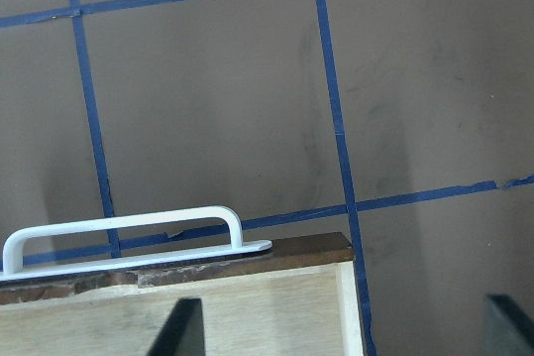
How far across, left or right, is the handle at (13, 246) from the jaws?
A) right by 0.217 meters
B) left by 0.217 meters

B) left by 0.217 meters

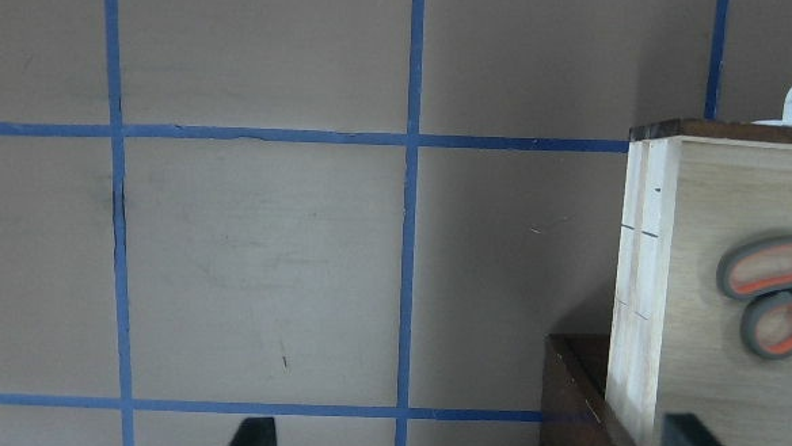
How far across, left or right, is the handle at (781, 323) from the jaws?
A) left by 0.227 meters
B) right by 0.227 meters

B) right by 0.227 meters

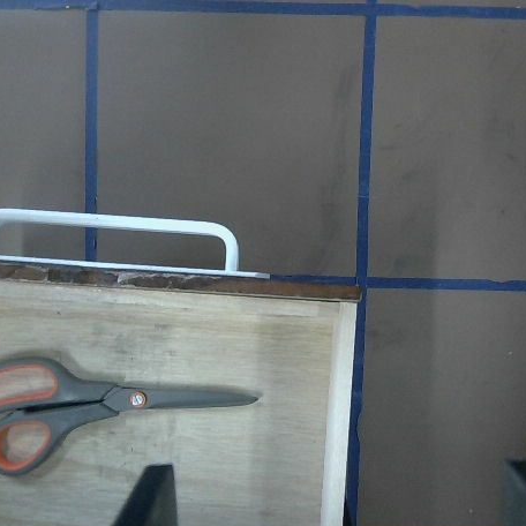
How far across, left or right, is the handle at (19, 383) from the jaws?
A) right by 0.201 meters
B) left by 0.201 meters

B) left by 0.201 meters

